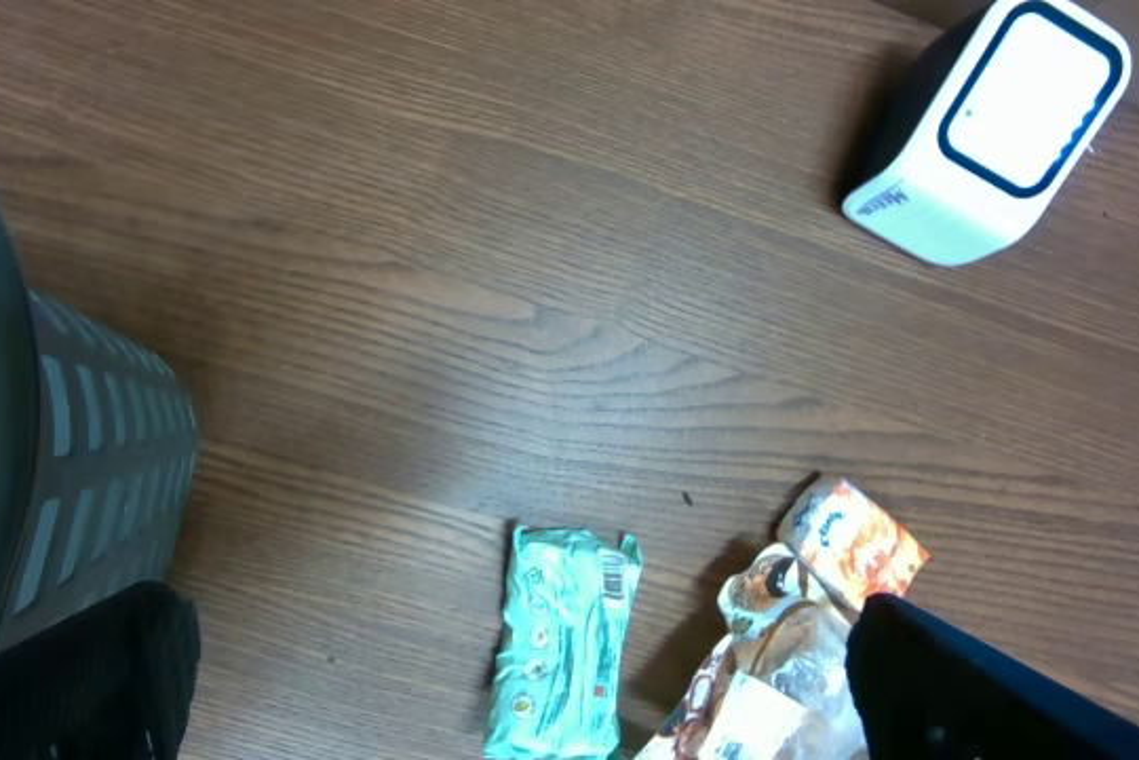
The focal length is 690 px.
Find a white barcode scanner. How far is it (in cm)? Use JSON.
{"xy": [1015, 83], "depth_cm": 35.8}
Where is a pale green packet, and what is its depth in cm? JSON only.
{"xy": [570, 573], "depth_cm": 36.9}
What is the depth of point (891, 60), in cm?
43.6
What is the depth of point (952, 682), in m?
0.07
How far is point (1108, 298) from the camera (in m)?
0.46
